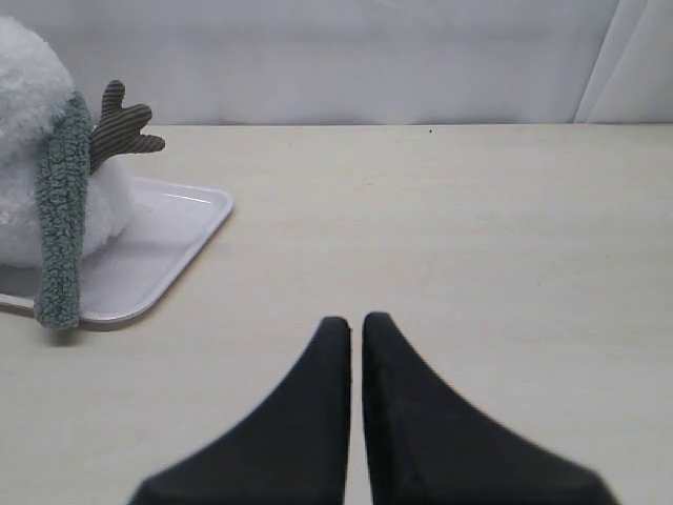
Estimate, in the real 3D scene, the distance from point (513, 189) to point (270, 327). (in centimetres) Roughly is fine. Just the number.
33

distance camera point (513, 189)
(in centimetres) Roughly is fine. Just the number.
57

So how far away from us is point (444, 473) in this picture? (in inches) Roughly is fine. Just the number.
2

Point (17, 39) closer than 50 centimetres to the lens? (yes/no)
Yes

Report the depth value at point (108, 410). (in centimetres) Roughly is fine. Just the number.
32

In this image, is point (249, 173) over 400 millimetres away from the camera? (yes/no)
Yes

